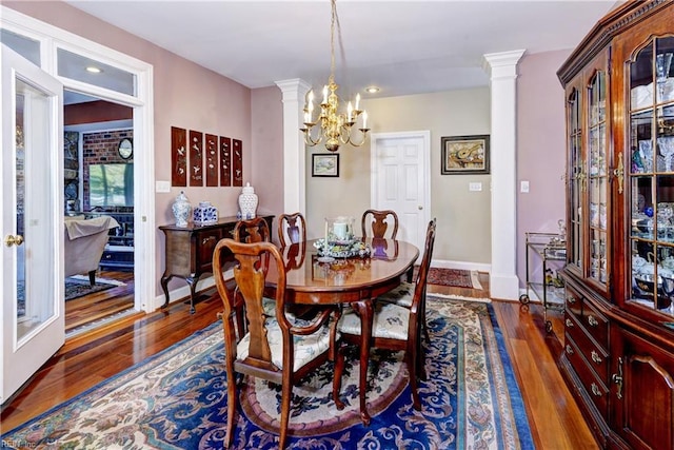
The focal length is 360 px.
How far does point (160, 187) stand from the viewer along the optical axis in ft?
11.7

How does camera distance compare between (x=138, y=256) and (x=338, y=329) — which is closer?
(x=338, y=329)

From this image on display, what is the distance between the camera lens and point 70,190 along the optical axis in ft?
21.0

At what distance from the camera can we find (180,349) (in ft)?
8.62

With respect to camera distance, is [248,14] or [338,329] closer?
[338,329]

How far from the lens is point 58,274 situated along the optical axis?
2.58m

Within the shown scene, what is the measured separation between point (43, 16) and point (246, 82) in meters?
2.32

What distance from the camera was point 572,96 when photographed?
2.22 meters

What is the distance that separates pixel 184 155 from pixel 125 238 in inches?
111

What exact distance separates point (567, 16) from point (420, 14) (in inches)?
47.6

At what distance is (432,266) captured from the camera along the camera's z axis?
5.54 m

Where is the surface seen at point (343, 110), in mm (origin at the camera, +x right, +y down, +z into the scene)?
(108, -1812, 5676)

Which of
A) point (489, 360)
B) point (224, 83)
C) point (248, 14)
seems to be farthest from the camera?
point (224, 83)

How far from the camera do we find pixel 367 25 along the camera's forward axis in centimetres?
309

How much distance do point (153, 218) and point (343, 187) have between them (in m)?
3.08

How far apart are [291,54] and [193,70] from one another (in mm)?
1136

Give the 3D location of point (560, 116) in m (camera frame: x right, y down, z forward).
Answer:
(2.23, -1.08, 3.59)

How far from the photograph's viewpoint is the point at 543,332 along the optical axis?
292 cm

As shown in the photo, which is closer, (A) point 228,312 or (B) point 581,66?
(A) point 228,312

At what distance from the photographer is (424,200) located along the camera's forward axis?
5.44 metres

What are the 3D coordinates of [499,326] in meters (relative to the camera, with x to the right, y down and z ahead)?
(1.39, 0.86, 3.06)

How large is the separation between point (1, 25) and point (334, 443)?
127 inches

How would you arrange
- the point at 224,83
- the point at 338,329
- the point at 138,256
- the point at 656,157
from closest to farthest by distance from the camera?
the point at 656,157 < the point at 338,329 < the point at 138,256 < the point at 224,83
